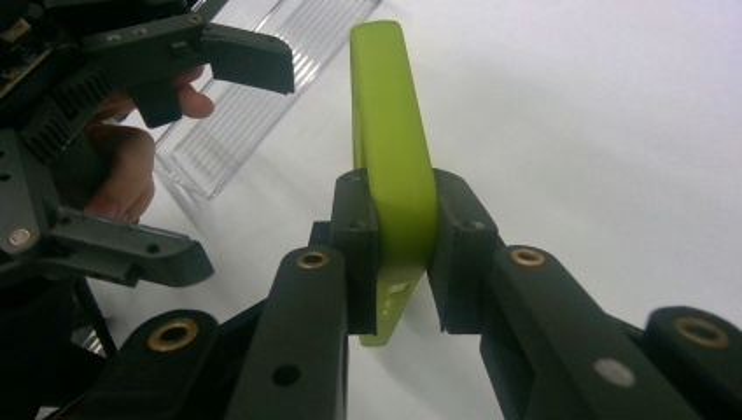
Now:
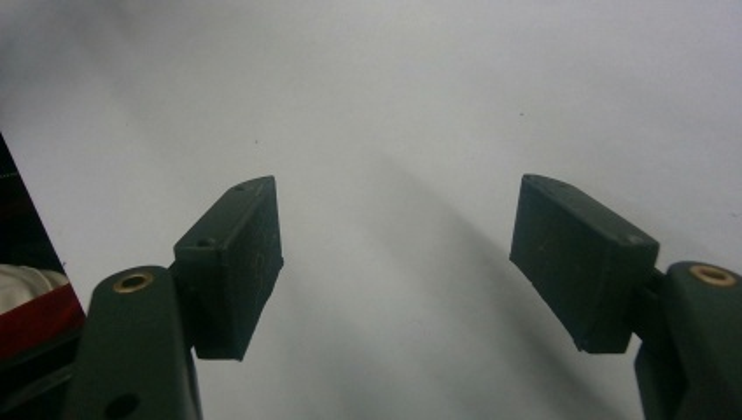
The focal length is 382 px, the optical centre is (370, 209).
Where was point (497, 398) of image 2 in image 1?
out of view
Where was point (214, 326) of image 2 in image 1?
on the gripper
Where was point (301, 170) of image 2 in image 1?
out of view
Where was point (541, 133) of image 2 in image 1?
out of view
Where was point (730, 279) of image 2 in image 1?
on the gripper
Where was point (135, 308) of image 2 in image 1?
on the gripper
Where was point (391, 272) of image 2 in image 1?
out of view
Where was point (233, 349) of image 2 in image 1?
on the gripper
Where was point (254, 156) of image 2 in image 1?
out of view
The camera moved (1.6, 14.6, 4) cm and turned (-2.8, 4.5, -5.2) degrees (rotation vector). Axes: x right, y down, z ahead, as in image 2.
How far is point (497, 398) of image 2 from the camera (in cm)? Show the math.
Match in image 1: out of view, so can't triangulate
Estimated depth ≈ 11.4 cm
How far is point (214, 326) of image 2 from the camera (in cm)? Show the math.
Match in image 1: it moves with the camera, so can't triangulate
Estimated depth ≈ 7.4 cm
